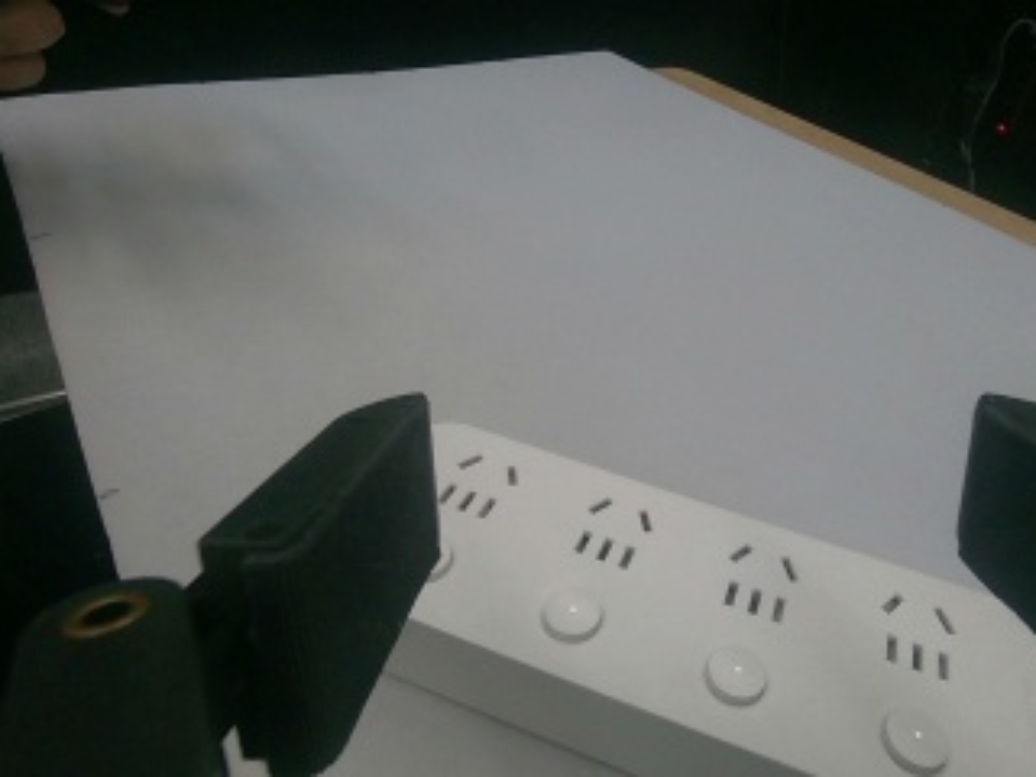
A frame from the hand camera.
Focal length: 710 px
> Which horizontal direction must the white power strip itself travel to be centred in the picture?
Left
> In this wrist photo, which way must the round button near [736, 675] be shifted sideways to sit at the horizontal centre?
Left
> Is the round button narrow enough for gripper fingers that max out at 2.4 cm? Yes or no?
Yes
